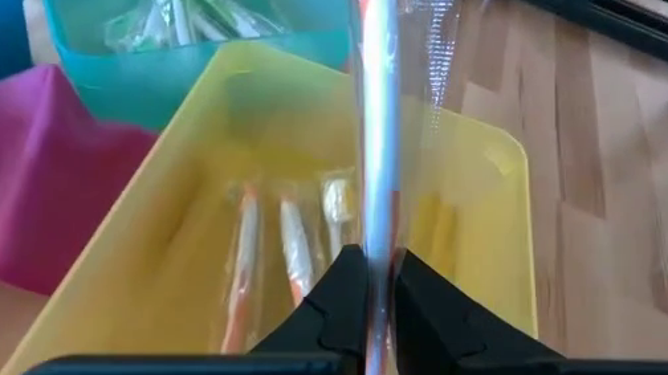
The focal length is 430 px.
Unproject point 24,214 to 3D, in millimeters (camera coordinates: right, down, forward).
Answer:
(-131, 11, 180)

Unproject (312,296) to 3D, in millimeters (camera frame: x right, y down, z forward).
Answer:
(-4, 19, 76)

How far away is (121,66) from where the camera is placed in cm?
22.7

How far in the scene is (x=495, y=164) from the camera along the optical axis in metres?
0.268

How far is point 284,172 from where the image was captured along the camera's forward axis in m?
0.285

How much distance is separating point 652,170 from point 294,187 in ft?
1.101

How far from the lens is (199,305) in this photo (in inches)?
8.73

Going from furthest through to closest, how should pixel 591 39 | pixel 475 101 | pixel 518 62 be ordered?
pixel 591 39
pixel 518 62
pixel 475 101

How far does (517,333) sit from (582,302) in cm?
26.4

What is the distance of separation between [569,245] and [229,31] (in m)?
0.295

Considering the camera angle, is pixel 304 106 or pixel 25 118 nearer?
pixel 25 118

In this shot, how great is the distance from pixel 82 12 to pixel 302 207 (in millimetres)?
223

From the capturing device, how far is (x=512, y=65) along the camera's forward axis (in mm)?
435

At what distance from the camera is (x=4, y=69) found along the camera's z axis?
271 mm

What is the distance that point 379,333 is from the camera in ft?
0.294

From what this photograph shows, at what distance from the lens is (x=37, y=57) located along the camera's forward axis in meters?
0.295

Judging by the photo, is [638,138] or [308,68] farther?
[638,138]
